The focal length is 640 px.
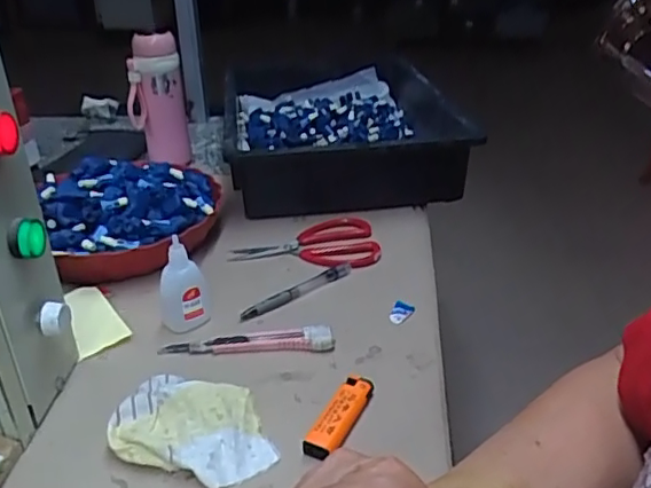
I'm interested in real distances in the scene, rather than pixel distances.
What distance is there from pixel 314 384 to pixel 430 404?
0.094 meters

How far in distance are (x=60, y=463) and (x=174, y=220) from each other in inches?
11.53

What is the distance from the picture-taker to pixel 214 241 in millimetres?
729

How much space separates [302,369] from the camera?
54.0 cm

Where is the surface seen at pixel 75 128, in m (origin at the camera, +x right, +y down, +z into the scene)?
(-0.408, -0.188, 1.051)

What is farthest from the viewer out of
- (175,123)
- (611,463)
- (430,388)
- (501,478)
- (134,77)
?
(175,123)

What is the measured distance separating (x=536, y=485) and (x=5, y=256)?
0.366 m

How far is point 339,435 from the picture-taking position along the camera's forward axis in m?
0.463

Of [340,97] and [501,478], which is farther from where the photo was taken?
[340,97]

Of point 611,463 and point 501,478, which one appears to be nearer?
point 501,478

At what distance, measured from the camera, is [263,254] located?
705mm

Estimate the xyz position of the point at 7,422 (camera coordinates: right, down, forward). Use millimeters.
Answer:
(-225, 126, 456)

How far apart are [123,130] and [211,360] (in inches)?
23.65

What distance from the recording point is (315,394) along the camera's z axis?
0.517 m

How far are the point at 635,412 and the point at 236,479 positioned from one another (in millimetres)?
256

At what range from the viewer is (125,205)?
68.3 centimetres

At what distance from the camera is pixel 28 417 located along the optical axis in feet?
1.555

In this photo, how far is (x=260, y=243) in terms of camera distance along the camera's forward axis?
719 mm

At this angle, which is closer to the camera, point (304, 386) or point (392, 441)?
point (392, 441)

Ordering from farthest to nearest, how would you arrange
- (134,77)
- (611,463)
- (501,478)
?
(134,77) → (611,463) → (501,478)

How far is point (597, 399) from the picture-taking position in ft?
1.262

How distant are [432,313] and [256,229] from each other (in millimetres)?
244

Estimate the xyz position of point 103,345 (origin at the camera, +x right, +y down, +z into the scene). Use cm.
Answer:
(-19.4, 8.9, 56.4)
